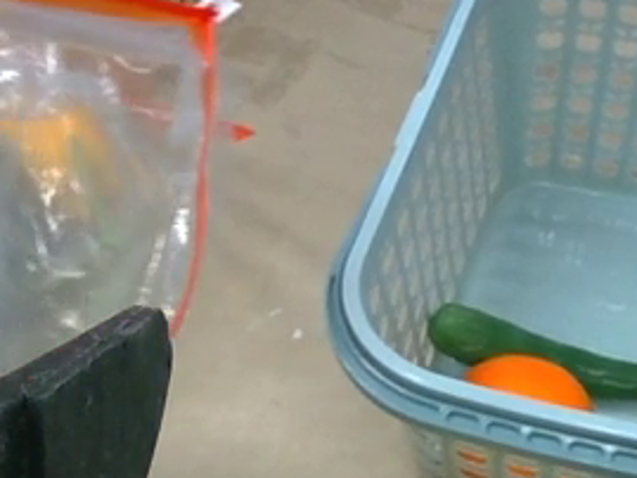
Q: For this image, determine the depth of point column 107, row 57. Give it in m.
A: Approx. 0.29 m
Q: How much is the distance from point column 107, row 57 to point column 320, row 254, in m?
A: Approx. 0.32 m
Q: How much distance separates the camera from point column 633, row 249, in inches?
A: Approx. 22 in
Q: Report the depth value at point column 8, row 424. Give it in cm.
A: Approx. 10 cm
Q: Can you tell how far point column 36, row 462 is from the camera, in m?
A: Approx. 0.11 m
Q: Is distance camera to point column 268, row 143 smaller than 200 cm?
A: Yes
